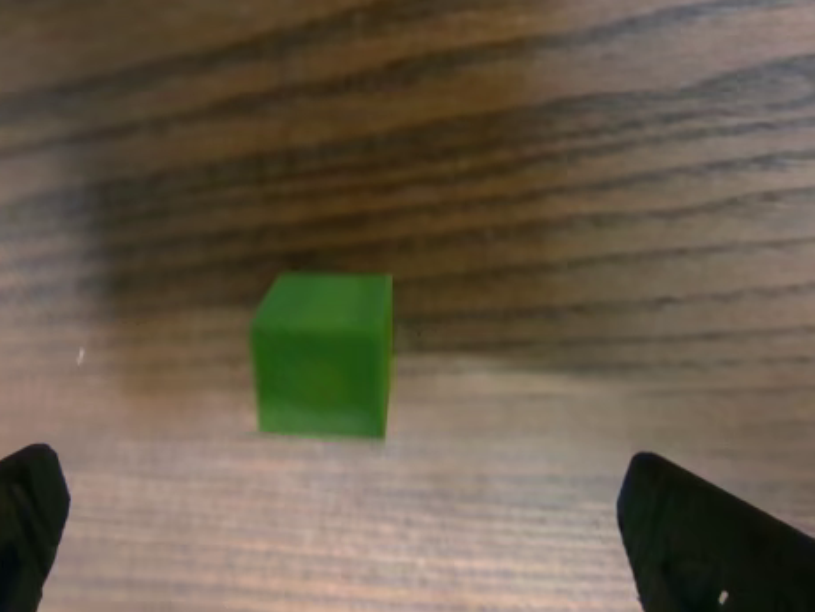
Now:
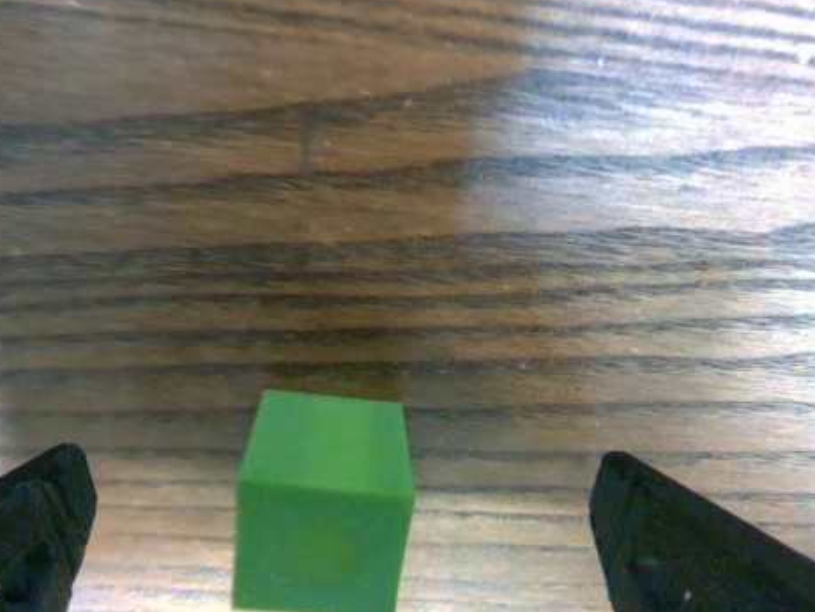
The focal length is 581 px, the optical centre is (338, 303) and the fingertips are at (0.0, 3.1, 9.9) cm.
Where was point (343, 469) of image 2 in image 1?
[333, 320]
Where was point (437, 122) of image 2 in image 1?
[384, 30]
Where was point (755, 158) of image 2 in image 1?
[670, 18]
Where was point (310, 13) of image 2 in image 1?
out of view
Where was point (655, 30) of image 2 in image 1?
out of view
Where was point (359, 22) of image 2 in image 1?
out of view
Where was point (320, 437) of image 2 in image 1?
[317, 301]
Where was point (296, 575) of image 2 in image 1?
[305, 403]
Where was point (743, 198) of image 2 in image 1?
[663, 58]
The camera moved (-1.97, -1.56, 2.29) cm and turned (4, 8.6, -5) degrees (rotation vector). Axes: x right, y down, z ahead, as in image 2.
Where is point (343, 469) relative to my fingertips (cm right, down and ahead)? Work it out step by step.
Same point in image 1: (333, 320)
Lens distortion: small
Corrected for the turn = (333, 320) rotated by (-4, -8.6, 5) degrees = (242, 357)
Shift in y = 357 - 469 = -112 px
Pixels from centre = 357 - 303 = 54 px
Depth = (focal length * move down - pixels from centre * move ahead) / shift = (581 * (-1.56) - 54 * 2.29) / (-112) = (-906.36 - 123.66) / (-112) = -1030.02 / (-112) = 9.2 cm
Right of the camera = (x - centre x) * depth / focal length = (343 - 338) * 9.2 / 581 = 0.1 cm
Down from the camera = (y - centre y) * depth / focal length = (469 - 303) * 9.2 / 581 = 2.6 cm
Offset = (right, down, depth) - fingertips = (0.1, 2.6, 9.2) - (0.0, 3.1, 9.9) = (0.1, -0.5, -0.7) cm
Would the fingertips close on that exact spot? yes
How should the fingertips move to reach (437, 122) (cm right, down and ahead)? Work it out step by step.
Same point in image 1: (384, 30)
Lens distortion: small
Corrected for the turn = (384, 30) rotated by (-4, -8.6, 5) degrees = (318, 80)
Shift in x = 318 - 437 = -119 px
Pixels from centre = 318 - 338 = -20 px
Depth = (focal length * move right - pixels from centre * move ahead) / shift = (581 * (-1.97) - (-20) * 2.29) / (-119) = (-1144.57 - (-45.8)) / (-119) = -1098.77 / (-119) = 9.2 cm
Right of the camera = (x - centre x) * depth / focal length = (437 - 338) * 9.2 / 581 = 1.6 cm
Down from the camera = (y - centre y) * depth / focal length = (122 - 303) * 9.2 / 581 = -2.9 cm
Offset = (right, down, depth) - fingertips = (1.6, -2.9, 9.2) - (0.0, 3.1, 9.9) = (1.6, -6.0, -0.7) cm
Would the fingertips close on that exact spot? no
